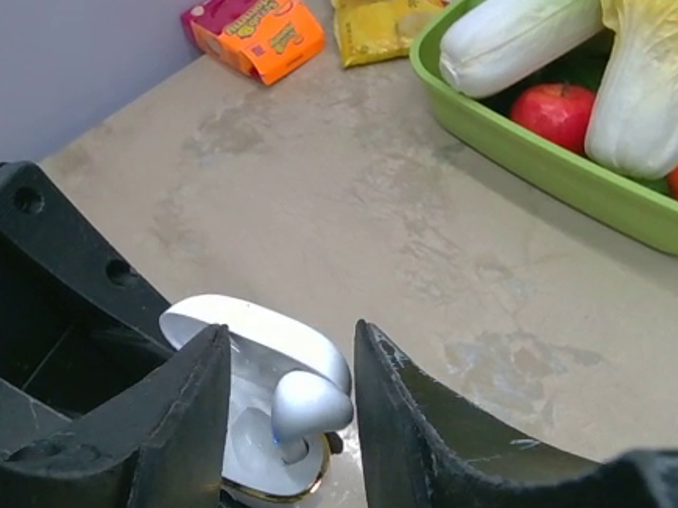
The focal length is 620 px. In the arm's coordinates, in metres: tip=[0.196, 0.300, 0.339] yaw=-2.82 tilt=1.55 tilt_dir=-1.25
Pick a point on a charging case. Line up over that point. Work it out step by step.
Charging case: pixel (275, 345)
Going straight down, the gripper lands at: (290, 335)
Gap right in the image ≈ -0.003 m
Gap up in the image ≈ -0.005 m
Image right, in the arm's axes = (cos(yaw), sin(yaw)) = (cos(-2.82), sin(-2.82)) = (-0.949, -0.316)
Image up, in the arm's axes = (-sin(yaw), cos(yaw)) = (0.316, -0.949)
Move = gap right × image right + gap up × image up = -0.003 × (-0.949, -0.316) + (-0.005) × (0.316, -0.949) = (0.001, 0.006) m
New position = tip + move = (0.196, 0.300) + (0.001, 0.006) = (0.197, 0.306) m
Length of the move = √(0.001² + 0.006²) = 0.006 m
Lined up to begin with (within 0.02 m)? 0.006 < 0.02, so yes
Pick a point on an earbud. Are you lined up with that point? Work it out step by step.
Earbud: pixel (309, 404)
Going straight down, the gripper lands at: (290, 335)
Gap right in the image ≈ 0.005 m
Gap up in the image ≈ -0.021 m
Image right, in the arm's axes = (cos(yaw), sin(yaw)) = (cos(-2.82), sin(-2.82)) = (-0.949, -0.316)
Image up, in the arm's axes = (-sin(yaw), cos(yaw)) = (0.316, -0.949)
Move = gap right × image right + gap up × image up = 0.005 × (-0.949, -0.316) + (-0.021) × (0.316, -0.949) = (-0.011, 0.018) m
New position = tip + move = (0.196, 0.300) + (-0.011, 0.018) = (0.185, 0.318) m
Length of the move = √((-0.011)² + 0.018²) = 0.021 m
Lined up (within 0.02 m)? 0.021 ≥ 0.02, so no
